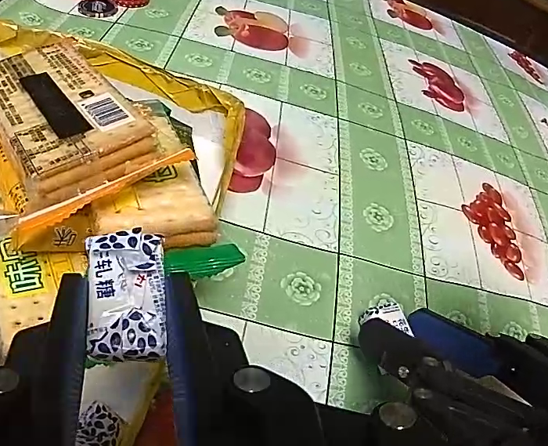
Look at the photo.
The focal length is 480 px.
> Find a white candy and give the pixel.
(124, 300)
> The table located at (381, 148) vs the point at (16, 68): how much deeper into the scene is the first? Use mm.
about 161 millimeters
